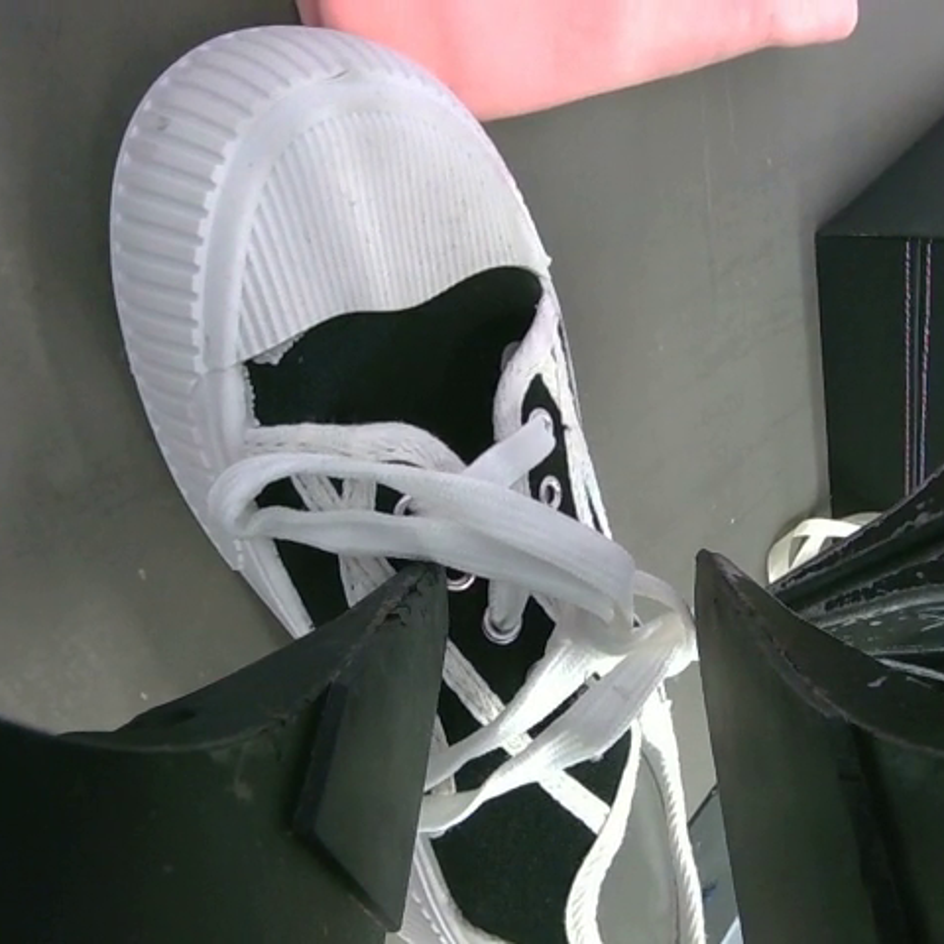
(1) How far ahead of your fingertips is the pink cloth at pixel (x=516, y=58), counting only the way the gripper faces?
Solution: roughly 115 mm
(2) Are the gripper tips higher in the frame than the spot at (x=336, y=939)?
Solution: yes
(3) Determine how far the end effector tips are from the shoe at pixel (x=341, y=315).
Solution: roughly 63 mm
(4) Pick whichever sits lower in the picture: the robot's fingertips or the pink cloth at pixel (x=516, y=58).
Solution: the robot's fingertips
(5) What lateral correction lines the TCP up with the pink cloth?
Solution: left by 14 mm
